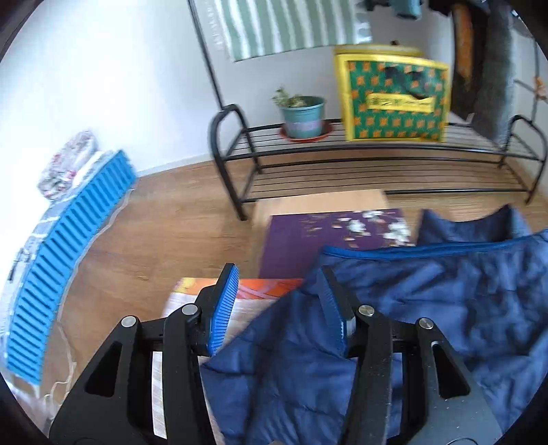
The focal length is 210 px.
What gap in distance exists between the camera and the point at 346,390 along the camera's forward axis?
0.124 meters

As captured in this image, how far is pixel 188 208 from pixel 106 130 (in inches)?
42.76

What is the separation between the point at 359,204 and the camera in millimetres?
552

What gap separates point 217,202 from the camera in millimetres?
942

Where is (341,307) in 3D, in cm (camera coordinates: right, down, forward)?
(2.7, 3.6, 7.6)

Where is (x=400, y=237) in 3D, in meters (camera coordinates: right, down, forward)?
(0.264, 0.042, 0.381)

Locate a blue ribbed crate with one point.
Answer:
(69, 257)

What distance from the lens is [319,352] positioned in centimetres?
15.9

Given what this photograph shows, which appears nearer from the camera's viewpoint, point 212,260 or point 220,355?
point 220,355

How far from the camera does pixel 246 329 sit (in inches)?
7.68

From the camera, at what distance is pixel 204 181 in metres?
1.109

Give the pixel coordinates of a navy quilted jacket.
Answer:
(427, 294)

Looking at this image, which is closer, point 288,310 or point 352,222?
point 288,310

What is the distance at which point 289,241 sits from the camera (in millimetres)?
449

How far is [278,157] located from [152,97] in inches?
34.20

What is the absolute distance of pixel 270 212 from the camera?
0.618 m

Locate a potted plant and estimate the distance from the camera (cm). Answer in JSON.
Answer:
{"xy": [303, 114], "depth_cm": 58.7}

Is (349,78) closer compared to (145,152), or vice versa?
(349,78)

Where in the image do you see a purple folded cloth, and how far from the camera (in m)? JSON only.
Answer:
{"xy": [325, 236], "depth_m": 0.436}

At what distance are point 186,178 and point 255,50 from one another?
2.945 ft

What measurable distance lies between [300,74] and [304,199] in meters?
0.632
